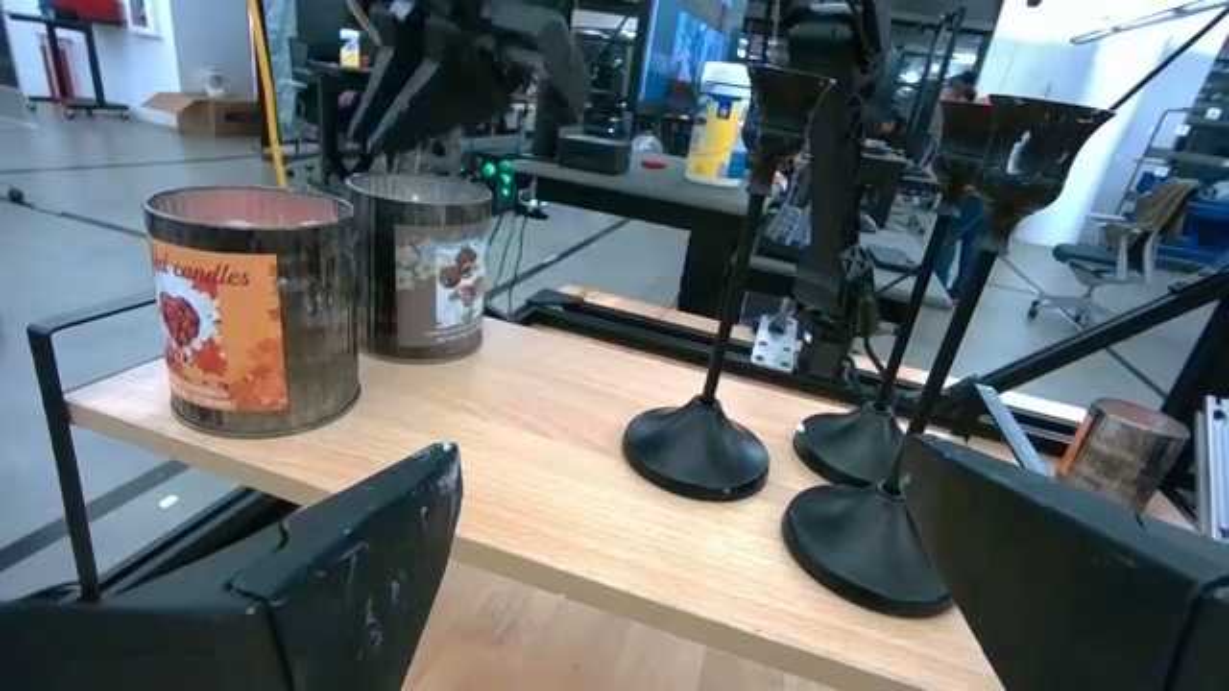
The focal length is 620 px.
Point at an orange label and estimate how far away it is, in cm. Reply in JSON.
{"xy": [219, 304], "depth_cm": 22.8}
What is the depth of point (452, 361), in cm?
34.2
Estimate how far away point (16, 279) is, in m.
2.60
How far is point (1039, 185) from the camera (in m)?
0.18
